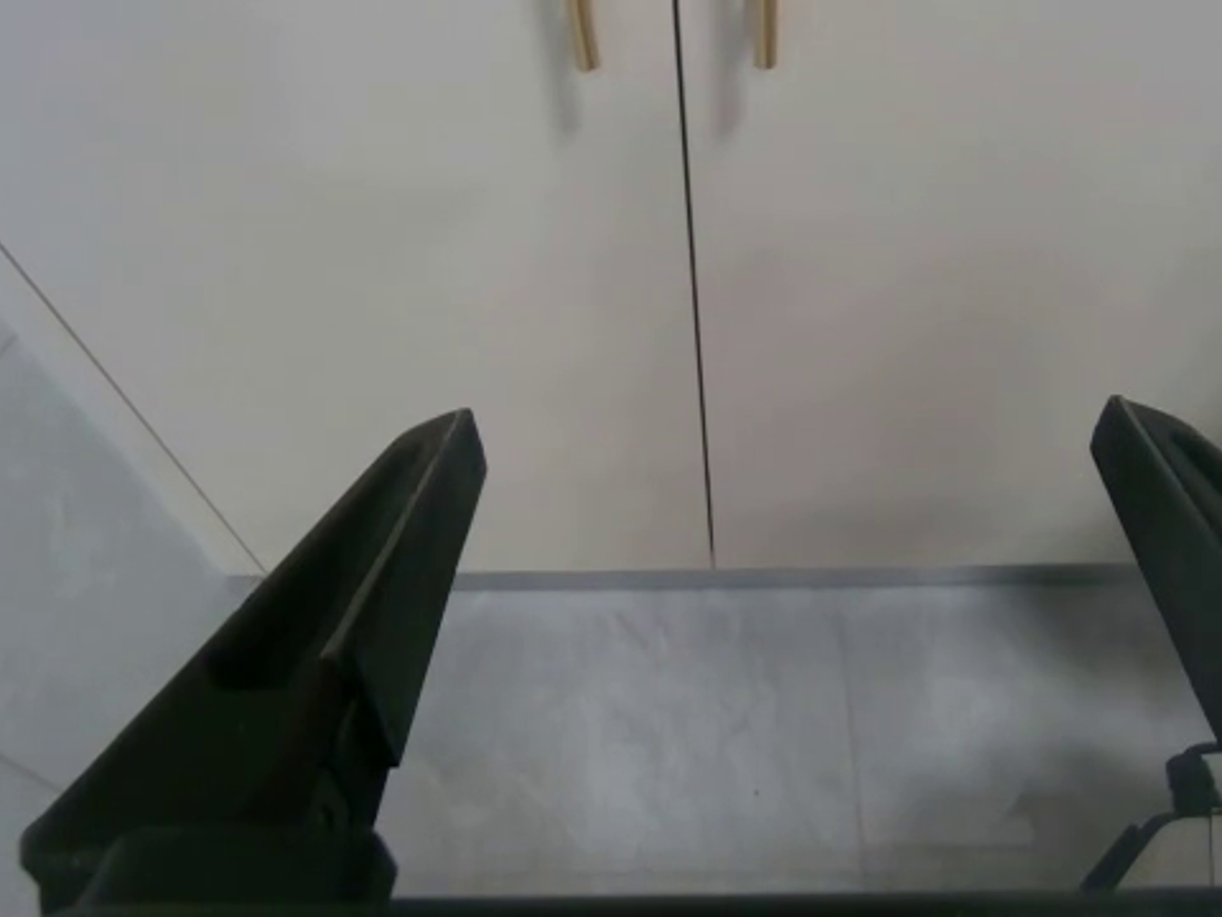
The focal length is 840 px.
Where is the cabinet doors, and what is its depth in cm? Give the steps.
Location: (683, 306)
Edge pixels: (34, 286), (691, 286)
Apparent span = 691 - 34 = 657 px
Actual span: about 37.6 cm
Depth = focal length * actual span / apparent span = 840 * 37.6 / 657 = 48.1 cm
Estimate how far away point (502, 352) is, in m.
0.512
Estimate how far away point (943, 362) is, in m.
0.522
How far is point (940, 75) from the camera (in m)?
0.384
